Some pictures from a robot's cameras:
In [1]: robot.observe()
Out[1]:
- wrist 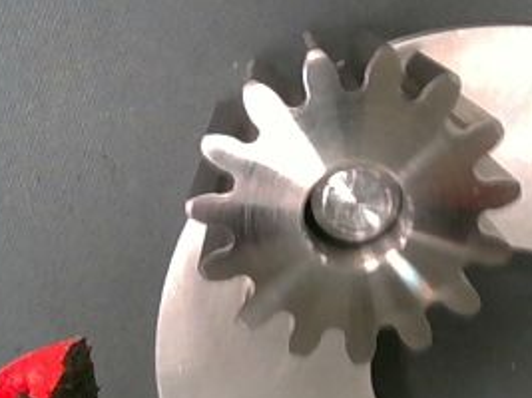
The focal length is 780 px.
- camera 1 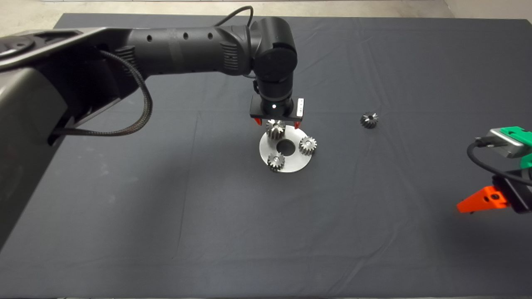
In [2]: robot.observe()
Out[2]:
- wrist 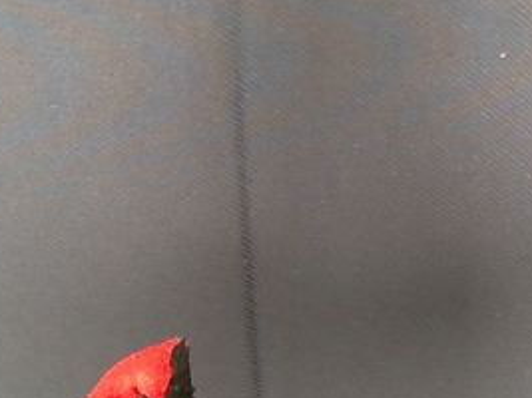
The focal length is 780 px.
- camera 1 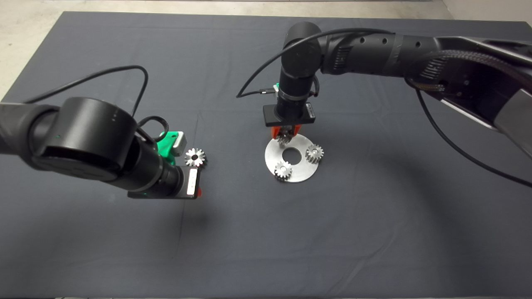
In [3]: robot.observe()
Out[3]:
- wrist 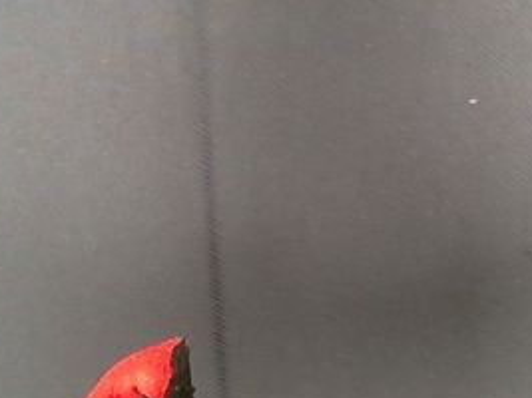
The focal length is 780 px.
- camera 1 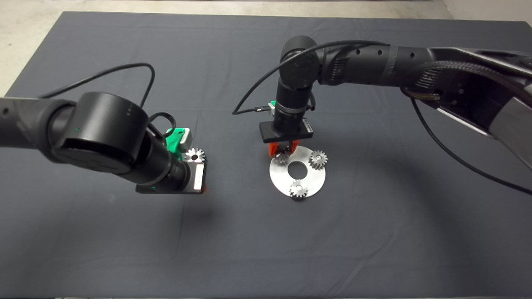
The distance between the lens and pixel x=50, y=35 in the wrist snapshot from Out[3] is 0.173 meters.
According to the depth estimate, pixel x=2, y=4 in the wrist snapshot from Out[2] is 0.175 meters from the camera.
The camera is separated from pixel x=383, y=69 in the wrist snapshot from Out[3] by 0.173 meters.
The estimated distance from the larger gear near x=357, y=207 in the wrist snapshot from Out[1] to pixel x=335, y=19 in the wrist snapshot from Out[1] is 0.043 meters.
